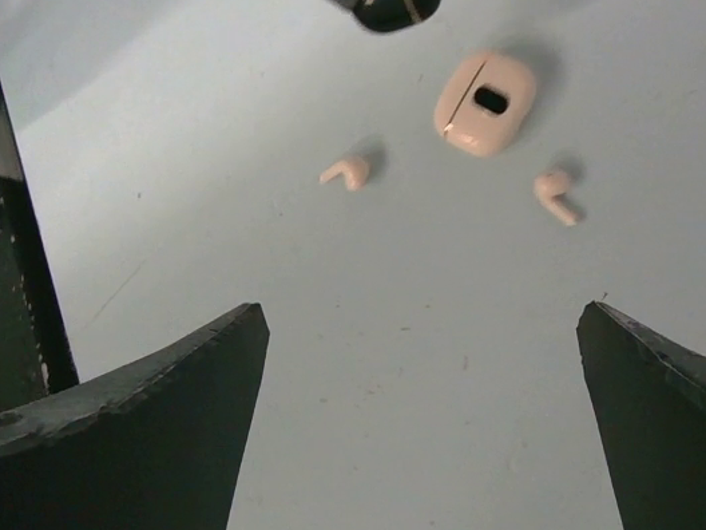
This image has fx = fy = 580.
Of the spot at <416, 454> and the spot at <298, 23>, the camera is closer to the spot at <416, 454>.
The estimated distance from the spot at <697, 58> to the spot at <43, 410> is 308 mm.
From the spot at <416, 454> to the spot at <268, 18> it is 279 mm.
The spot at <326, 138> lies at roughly 345 mm from the camera.
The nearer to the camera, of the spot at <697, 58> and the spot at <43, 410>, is the spot at <43, 410>.
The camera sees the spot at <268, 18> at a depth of 369 mm.
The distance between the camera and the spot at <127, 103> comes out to 407 mm.
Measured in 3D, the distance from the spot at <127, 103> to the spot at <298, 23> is 134 mm.
